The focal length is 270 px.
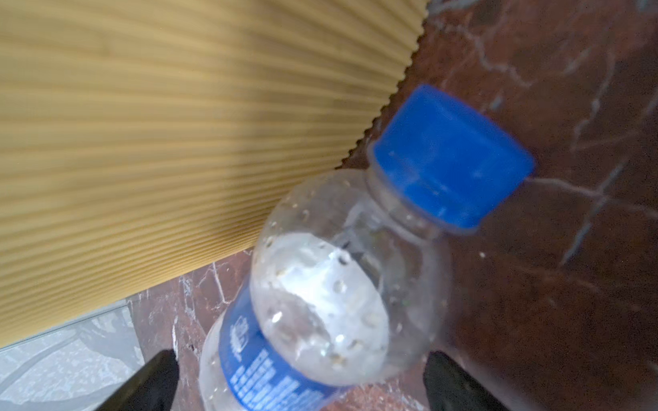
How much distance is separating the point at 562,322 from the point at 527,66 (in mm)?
69

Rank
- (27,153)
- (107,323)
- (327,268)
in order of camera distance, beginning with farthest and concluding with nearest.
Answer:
(107,323), (327,268), (27,153)

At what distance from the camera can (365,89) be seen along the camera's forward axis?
9.0 centimetres

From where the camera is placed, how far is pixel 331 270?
0.068 meters

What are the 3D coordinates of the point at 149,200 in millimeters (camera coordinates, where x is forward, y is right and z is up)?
(60, -43, 1)

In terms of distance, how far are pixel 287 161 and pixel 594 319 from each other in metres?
0.095

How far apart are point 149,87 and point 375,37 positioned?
6.1cm

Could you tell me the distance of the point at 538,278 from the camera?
0.088 m

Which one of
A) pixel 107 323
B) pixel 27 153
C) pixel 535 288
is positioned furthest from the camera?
pixel 107 323

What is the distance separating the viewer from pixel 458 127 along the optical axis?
0.177ft

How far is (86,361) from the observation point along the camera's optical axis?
0.480m

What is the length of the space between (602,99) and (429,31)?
5.0cm

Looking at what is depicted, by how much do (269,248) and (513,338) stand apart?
82mm

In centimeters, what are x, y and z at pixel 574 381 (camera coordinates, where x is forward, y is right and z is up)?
(8.6, 6.9, -4.7)

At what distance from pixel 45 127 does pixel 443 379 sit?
0.109 meters

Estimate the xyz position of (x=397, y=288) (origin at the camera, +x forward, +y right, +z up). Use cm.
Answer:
(6.6, 1.5, -1.8)

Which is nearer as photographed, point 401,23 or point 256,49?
point 256,49

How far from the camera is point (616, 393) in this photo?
0.265 feet

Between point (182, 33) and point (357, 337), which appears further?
point (357, 337)

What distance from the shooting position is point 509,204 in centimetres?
9.0

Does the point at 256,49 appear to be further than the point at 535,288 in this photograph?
No

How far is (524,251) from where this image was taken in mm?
89

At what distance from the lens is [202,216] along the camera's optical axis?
80mm
